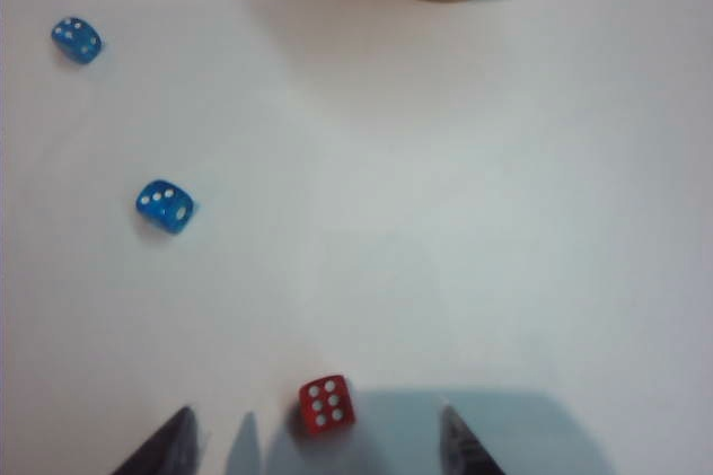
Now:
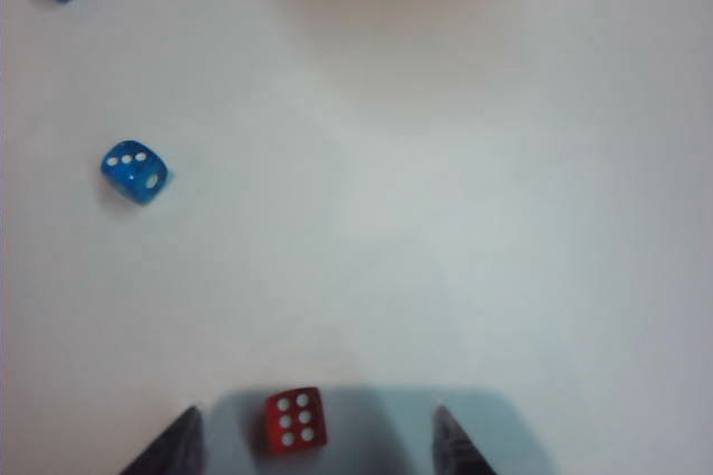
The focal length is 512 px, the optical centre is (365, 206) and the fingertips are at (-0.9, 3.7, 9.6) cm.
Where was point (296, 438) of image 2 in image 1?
[327, 418]
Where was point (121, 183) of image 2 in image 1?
[154, 217]
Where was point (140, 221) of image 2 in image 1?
[173, 248]
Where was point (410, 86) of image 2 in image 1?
[397, 99]
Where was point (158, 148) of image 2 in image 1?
[184, 184]
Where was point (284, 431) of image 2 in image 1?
[317, 414]
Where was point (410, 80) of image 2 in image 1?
[397, 93]
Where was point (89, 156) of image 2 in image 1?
[124, 197]
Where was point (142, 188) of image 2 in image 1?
[173, 220]
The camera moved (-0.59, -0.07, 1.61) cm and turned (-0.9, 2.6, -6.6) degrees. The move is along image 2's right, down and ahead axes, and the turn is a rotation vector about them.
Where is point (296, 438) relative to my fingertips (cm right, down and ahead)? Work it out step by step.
Same point in image 1: (327, 418)
Lens distortion: small
Corrected for the turn = (327, 418) rotated by (0.9, -2.6, 6.6) degrees = (280, 403)
Shift in y = 403 - 438 = -35 px
Pixels from centre = 403 - 206 = 197 px
Depth = (focal length * move down - pixels from centre * move ahead) / shift = (512 * (-0.07) - 197 * 1.61) / (-35) = (-35.84 - 317.17) / (-35) = -353.01 / (-35) = 10.1 cm
Right of the camera = (x - centre x) * depth / focal length = (296 - 365) * 10.1 / 512 = -1.4 cm
Down from the camera = (y - centre y) * depth / focal length = (438 - 206) * 10.1 / 512 = 4.6 cm
From the fingertips = (right, down, depth) - fingertips = (-1.4, 4.6, 10.1) - (-0.9, 3.7, 9.6) = (-0.5, 0.9, 0.5) cm
Is that point where the fingertips would close? yes
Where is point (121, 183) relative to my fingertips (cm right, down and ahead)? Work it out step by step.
Same point in image 1: (154, 217)
Lens distortion: small
Corrected for the turn = (154, 217) rotated by (0.9, -2.6, 6.6) degrees = (127, 183)
Shift in x = 127 - 121 = 6 px, too small to triangulate
Depth ~ 13.1 cm
Right of the camera = (x - centre x) * depth / focal length = (121 - 365) * 13.1 / 512 = -6.2 cm
Down from the camera = (y - centre y) * depth / focal length = (183 - 206) * 13.1 / 512 = -0.6 cm
From the fingertips = (right, down, depth) - fingertips = (-6.2, -0.6, 13.1) - (-0.9, 3.7, 9.6) = (-5.3, -4.3, 3.5) cm
Is that point where the fingertips would close? no
